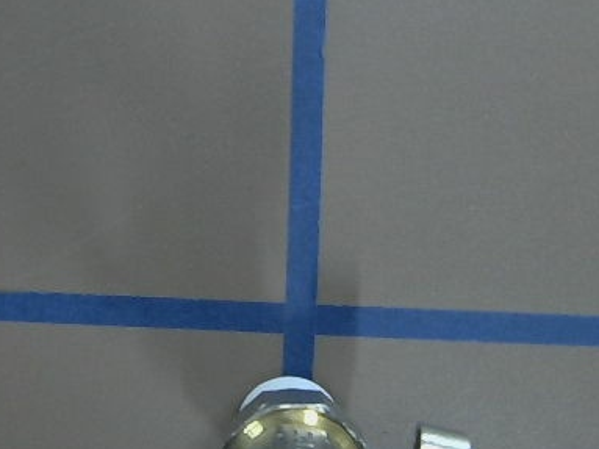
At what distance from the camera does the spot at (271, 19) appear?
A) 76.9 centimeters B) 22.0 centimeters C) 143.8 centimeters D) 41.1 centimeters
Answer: B) 22.0 centimeters
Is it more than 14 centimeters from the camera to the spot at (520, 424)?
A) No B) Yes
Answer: B) Yes
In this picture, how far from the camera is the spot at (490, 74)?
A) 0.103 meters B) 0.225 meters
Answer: B) 0.225 meters
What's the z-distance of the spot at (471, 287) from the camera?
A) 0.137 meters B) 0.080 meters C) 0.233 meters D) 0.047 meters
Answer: C) 0.233 meters
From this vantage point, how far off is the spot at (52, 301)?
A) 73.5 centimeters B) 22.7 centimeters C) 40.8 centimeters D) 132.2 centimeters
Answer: B) 22.7 centimeters
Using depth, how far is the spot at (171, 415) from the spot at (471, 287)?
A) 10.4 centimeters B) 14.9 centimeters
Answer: A) 10.4 centimeters
